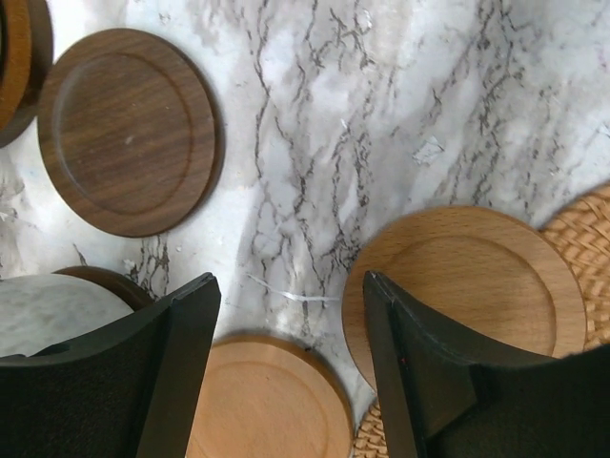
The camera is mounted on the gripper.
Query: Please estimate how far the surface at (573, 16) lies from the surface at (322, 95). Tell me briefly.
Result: Close to 92 mm.
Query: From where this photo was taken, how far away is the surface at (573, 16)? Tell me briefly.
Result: 130 mm from the camera.
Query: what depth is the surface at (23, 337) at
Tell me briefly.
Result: Close to 120 mm.
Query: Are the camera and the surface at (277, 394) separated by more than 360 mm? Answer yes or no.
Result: No.
